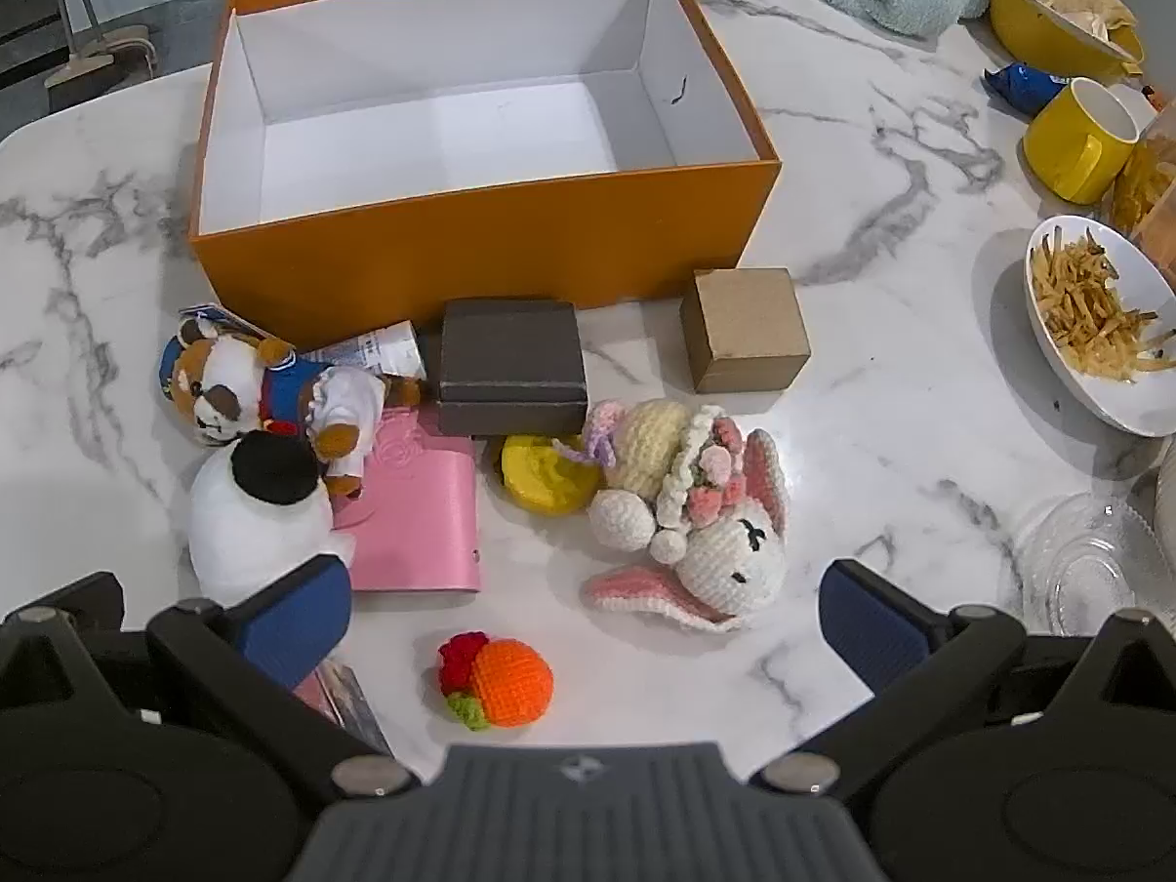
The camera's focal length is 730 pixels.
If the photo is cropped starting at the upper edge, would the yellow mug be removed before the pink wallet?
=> Yes.
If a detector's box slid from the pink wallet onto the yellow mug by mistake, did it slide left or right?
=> Right.
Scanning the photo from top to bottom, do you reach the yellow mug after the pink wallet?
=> No.
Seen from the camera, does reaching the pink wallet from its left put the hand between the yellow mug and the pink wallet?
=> No.
